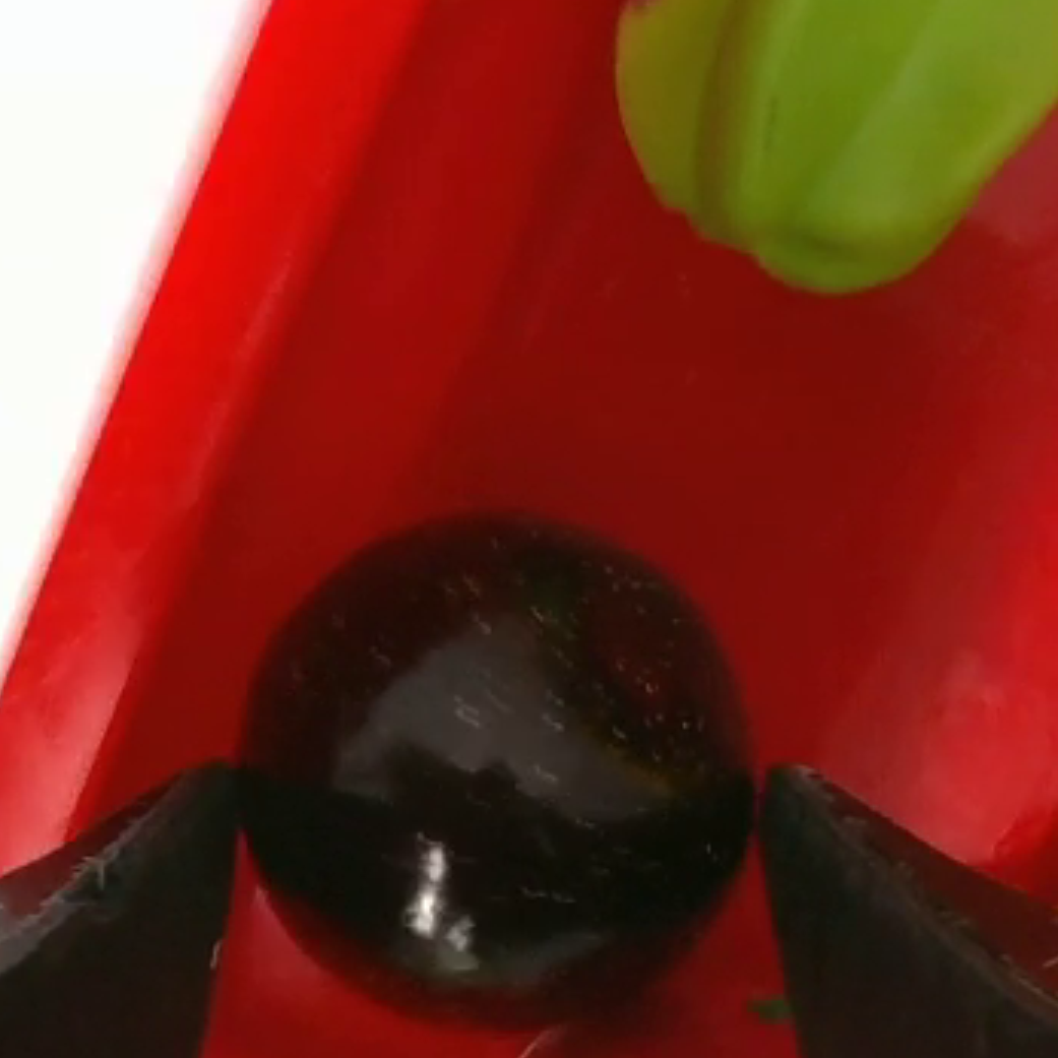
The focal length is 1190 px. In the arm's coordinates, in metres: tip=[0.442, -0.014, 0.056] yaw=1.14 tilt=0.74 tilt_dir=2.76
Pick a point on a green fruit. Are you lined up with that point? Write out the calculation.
Green fruit: at (888, 68)
Spot straight below the gripper: (484, 772)
Gap right in the picture ≈ 0.042 m
Gap up in the picture ≈ 0.076 m
Picture right, in the arm's axes = (cos(yaw), sin(yaw)) = (cos(1.14), sin(1.14)) = (0.418, 0.909)
Picture up, in the arm's axes = (-sin(yaw), cos(yaw)) = (-0.909, 0.418)
Move = gap right × picture right + gap up × picture up = 0.042 × (0.418, 0.909) + 0.076 × (-0.909, 0.418) = (-0.052, 0.070) m
New position = tip + move = (0.442, -0.014) + (-0.052, 0.070) = (0.390, 0.056) m
Length of the move = √((-0.052)² + 0.070²) = 0.087 m
Lined up (within 0.02 m)? 0.087 ≥ 0.02, so no
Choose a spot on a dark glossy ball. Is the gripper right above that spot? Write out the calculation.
Dark glossy ball: at (498, 754)
Spot straight below the gripper: (484, 772)
Gap right in the picture ≈ 0.002 m
Gap up in the picture ≈ 0.004 m
Picture right, in the arm's axes = (cos(yaw), sin(yaw)) = (cos(1.14), sin(1.14)) = (0.418, 0.909)
Picture up, in the arm's axes = (-sin(yaw), cos(yaw)) = (-0.909, 0.418)
Move = gap right × picture right + gap up × picture up = 0.002 × (0.418, 0.909) + 0.004 × (-0.909, 0.418) = (-0.003, 0.003) m
New position = tip + move = (0.442, -0.014) + (-0.003, 0.003) = (0.439, -0.011) m
Length of the move = √((-0.003)² + 0.003²) = 0.004 m
Lined up (within 0.02 m)? 0.004 < 0.02, so yes
